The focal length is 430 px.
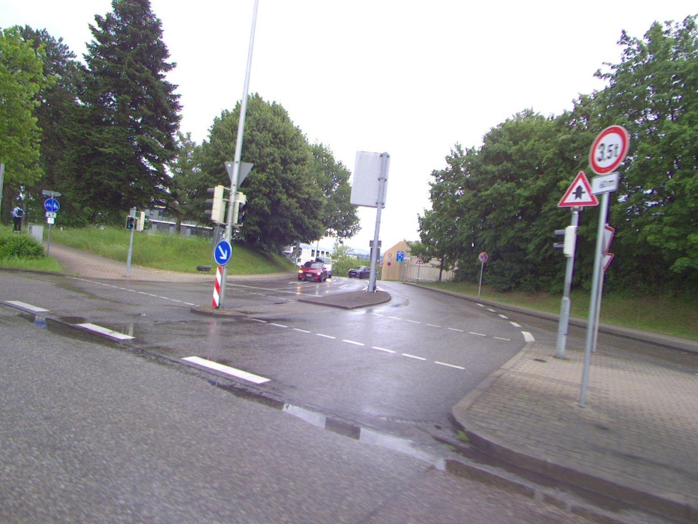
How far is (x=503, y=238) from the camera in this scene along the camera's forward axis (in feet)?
101

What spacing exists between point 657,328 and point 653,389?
1718 cm

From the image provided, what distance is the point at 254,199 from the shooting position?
3498 cm

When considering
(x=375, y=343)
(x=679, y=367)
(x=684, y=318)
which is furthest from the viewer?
(x=684, y=318)

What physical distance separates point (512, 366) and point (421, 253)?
139ft

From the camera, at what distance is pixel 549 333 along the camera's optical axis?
567 inches

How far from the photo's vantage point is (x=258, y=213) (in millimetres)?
37757

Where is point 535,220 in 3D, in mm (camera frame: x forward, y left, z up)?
(32260, -13881, 2947)

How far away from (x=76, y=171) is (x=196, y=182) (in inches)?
356

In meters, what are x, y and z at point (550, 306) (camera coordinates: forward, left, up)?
(27.76, -12.94, -2.77)

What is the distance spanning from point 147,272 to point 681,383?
22.4 m

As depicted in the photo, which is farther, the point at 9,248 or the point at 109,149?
the point at 109,149

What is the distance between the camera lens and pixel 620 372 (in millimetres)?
8615

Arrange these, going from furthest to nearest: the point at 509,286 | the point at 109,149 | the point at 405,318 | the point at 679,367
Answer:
the point at 109,149, the point at 509,286, the point at 405,318, the point at 679,367

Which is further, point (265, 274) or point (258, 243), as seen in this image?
point (258, 243)

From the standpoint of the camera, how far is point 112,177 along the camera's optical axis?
3675 cm

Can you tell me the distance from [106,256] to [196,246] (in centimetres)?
591

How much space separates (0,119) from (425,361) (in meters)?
26.6

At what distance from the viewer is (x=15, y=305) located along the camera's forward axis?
888cm

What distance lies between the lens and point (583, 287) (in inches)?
1102

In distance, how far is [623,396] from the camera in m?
6.51

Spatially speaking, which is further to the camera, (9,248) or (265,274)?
(265,274)

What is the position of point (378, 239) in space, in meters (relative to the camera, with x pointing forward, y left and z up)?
(25.09, -1.74, 1.29)
